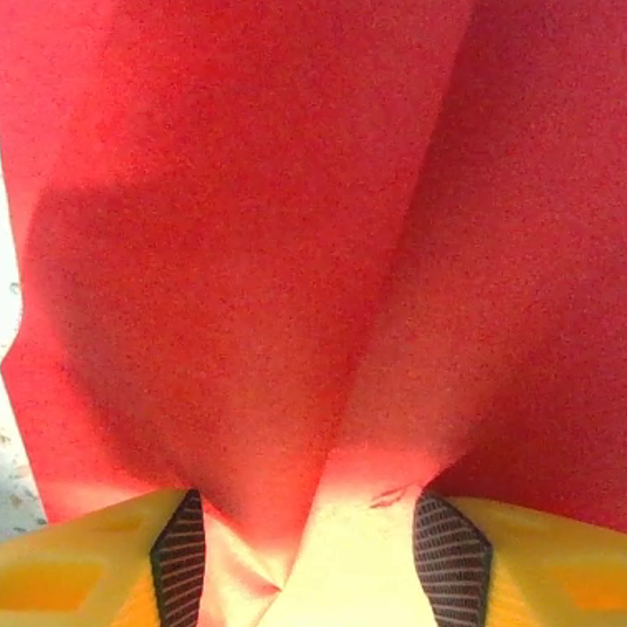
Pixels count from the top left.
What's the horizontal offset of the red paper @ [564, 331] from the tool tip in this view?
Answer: 28 mm to the right or so.
